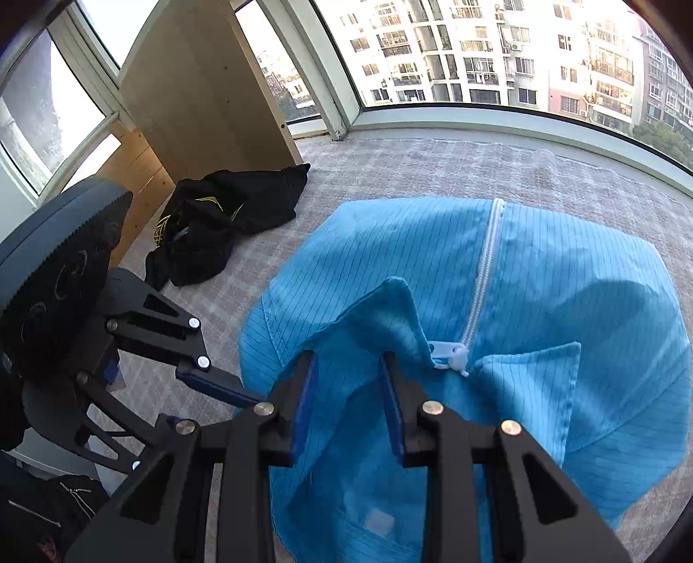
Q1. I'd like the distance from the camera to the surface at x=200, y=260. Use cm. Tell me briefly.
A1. It's 35 cm away.

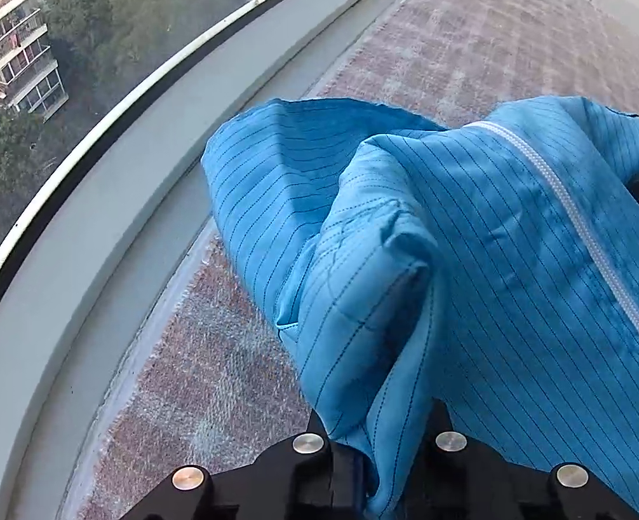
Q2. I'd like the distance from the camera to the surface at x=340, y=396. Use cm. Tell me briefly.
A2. It's 8 cm away.

